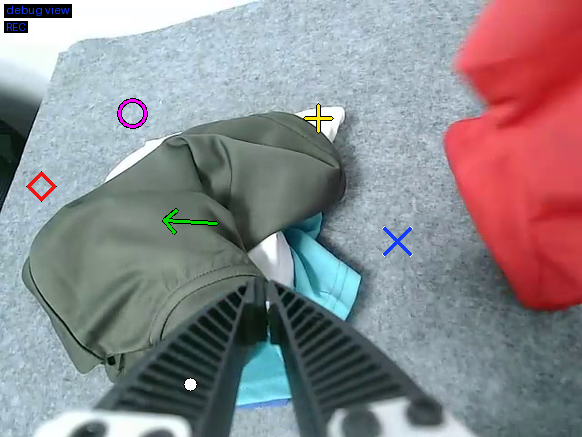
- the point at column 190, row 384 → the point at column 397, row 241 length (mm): 255
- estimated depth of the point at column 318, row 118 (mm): 352
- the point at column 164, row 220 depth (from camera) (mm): 256
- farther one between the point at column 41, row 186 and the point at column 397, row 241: point at column 41, row 186
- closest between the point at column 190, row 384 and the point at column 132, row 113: point at column 190, row 384
